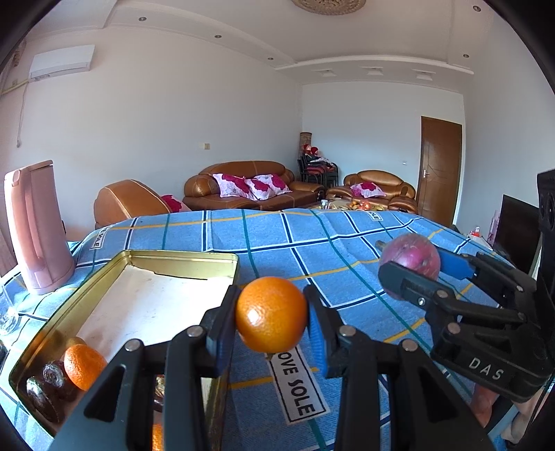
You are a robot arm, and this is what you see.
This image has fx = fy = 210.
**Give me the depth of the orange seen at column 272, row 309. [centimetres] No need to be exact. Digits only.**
9

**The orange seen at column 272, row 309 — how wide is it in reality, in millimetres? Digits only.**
34

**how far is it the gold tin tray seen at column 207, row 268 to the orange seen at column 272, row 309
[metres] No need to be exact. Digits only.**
0.22

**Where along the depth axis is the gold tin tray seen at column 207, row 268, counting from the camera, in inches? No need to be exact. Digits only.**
11

